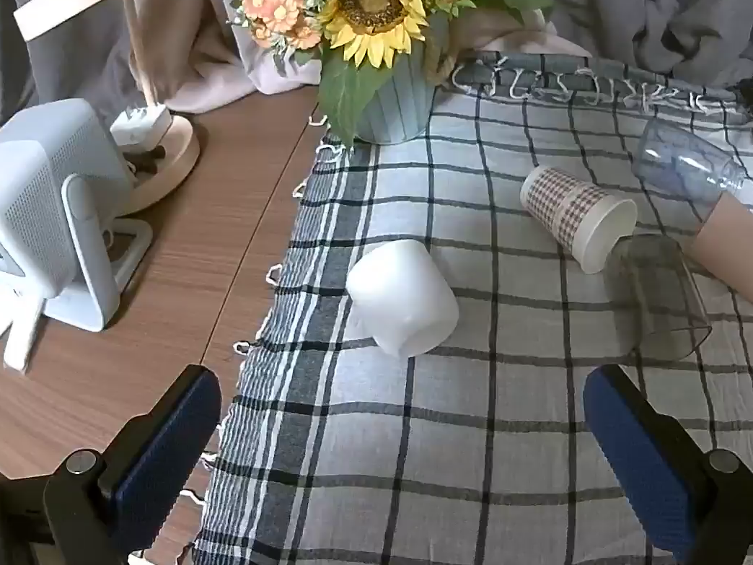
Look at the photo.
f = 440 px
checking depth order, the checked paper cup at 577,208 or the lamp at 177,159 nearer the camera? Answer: checked paper cup
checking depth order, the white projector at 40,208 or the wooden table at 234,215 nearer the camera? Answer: white projector
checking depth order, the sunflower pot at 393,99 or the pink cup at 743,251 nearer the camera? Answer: pink cup
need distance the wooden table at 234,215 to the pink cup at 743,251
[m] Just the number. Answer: 0.51
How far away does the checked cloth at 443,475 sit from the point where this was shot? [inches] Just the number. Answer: 11
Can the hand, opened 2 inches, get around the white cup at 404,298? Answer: No
